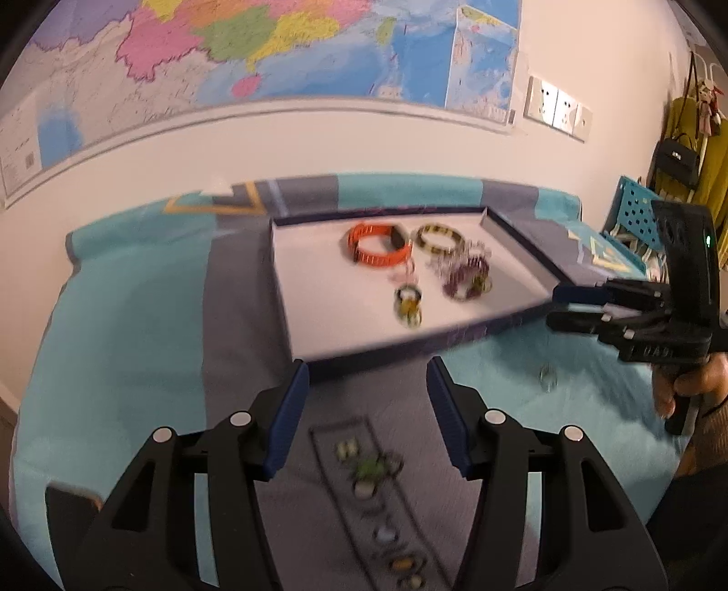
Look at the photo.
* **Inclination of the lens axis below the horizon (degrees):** 43 deg
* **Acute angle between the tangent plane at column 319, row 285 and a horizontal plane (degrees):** 0 deg
